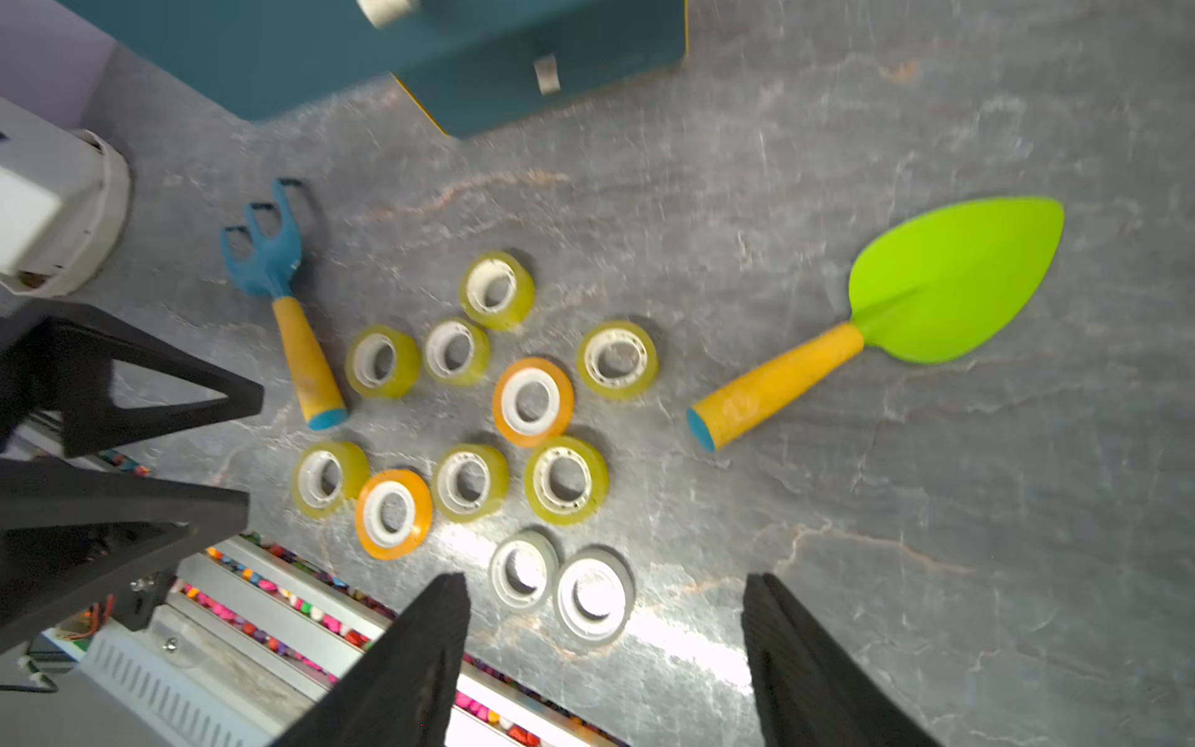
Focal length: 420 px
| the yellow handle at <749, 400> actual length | 10.6 centimeters |
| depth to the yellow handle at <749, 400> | 21.3 centimeters |
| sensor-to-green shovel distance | 22.8 centimeters |
